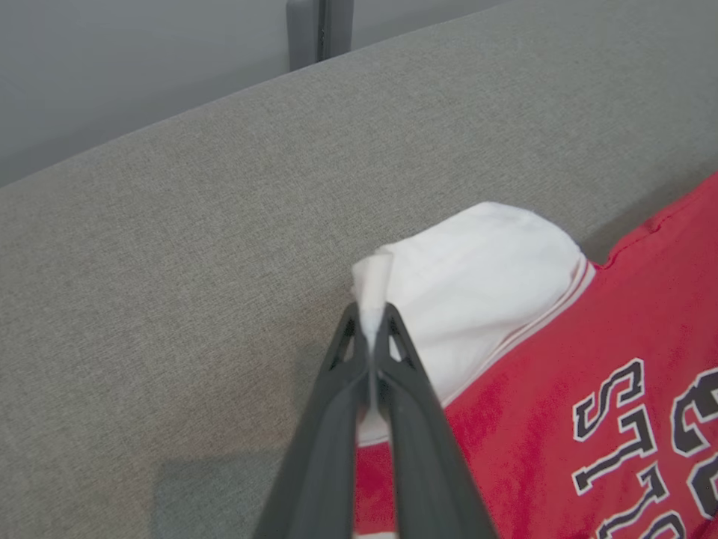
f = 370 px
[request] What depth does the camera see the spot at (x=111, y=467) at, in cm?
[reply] 17.1 cm
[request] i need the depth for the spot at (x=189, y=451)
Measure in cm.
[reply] 17.6 cm
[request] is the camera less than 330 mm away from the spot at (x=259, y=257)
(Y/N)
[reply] Y
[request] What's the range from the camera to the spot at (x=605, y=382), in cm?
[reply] 20.3 cm
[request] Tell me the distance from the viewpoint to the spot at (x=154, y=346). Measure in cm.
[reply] 19.3 cm
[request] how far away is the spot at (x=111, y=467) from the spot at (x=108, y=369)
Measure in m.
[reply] 0.047 m
